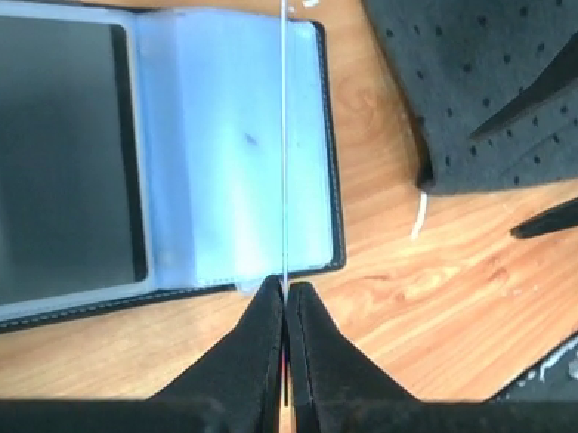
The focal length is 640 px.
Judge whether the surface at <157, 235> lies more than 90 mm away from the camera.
Yep

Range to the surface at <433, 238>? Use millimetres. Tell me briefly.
The distance between the lens and the surface at <433, 238> is 309 mm.

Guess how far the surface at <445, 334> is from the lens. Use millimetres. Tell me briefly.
The camera is separated from the surface at <445, 334> by 315 mm.

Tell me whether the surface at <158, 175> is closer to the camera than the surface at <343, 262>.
Yep

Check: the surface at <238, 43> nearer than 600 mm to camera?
Yep

